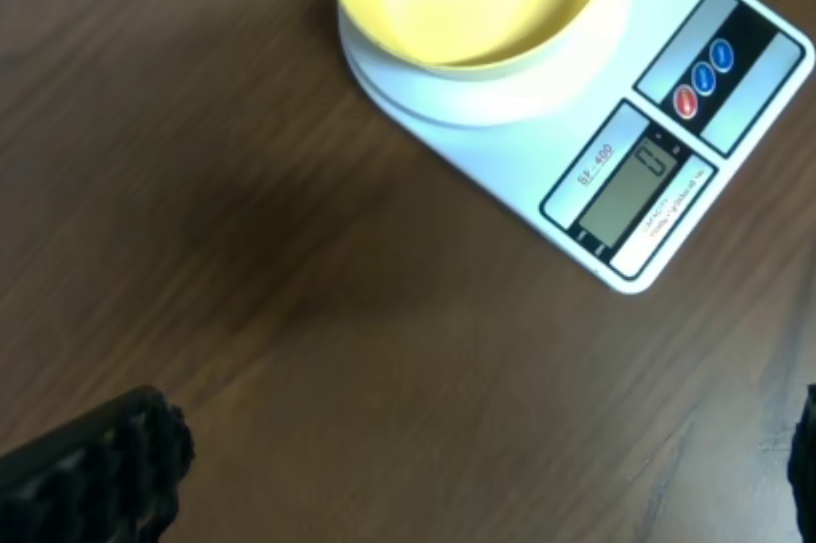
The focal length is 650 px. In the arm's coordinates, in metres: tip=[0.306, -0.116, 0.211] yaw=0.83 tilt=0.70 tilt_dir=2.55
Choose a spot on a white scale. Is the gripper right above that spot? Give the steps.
White scale: pixel (606, 139)
Where the gripper would land: (549, 383)
Offset right in the picture ≈ 0.029 m
Offset up in the picture ≈ 0.111 m
Picture right, in the arm's axes = (cos(yaw), sin(yaw)) = (cos(0.83), sin(0.83)) = (0.675, 0.738)
Picture up, in the arm's axes = (-sin(yaw), cos(yaw)) = (-0.738, 0.675)
Move = offset right * picture right + offset up * picture up = 0.029 * (0.675, 0.738) + 0.111 * (-0.738, 0.675) = (-0.062, 0.096) m
New position = tip + move = (0.306, -0.116) + (-0.062, 0.096) = (0.244, -0.020) m
Distance to move = sqrt((-0.062)^2 + 0.096^2) = 0.114 m
Lined up (within 0.02 m)? 0.114 >= 0.02, so no
